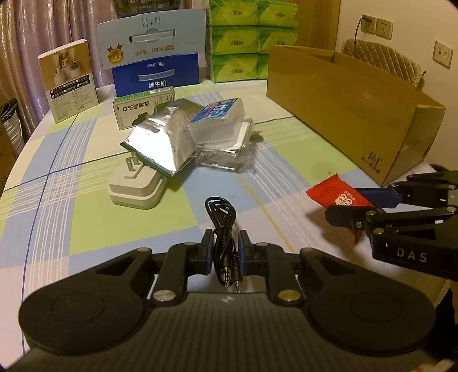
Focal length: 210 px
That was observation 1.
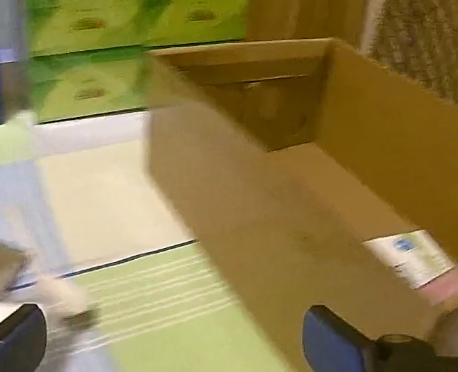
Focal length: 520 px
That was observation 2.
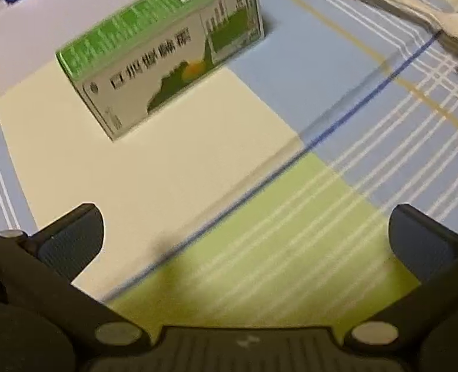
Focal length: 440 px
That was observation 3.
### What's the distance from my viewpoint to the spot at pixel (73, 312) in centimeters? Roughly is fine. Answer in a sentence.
That's 7 cm.

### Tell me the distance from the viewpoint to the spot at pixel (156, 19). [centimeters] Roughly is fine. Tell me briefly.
Roughly 21 cm.

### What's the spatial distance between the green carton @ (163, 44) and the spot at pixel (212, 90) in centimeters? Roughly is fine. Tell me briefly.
roughly 5 cm

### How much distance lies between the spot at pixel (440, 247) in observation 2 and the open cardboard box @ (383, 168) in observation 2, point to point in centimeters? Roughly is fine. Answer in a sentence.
My estimate is 10 cm.

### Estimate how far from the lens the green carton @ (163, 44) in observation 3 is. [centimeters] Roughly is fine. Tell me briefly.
Looks like 21 cm.

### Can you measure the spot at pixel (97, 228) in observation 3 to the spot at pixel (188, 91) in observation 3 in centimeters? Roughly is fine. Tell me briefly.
14 cm or so.

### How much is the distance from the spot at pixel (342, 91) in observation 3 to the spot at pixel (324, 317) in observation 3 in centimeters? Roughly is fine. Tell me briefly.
About 12 cm.

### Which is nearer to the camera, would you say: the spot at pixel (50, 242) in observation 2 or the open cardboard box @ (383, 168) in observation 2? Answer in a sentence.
The spot at pixel (50, 242) in observation 2 is closer.

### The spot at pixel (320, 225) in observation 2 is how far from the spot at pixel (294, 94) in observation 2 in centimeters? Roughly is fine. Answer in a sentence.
I get 29 cm.

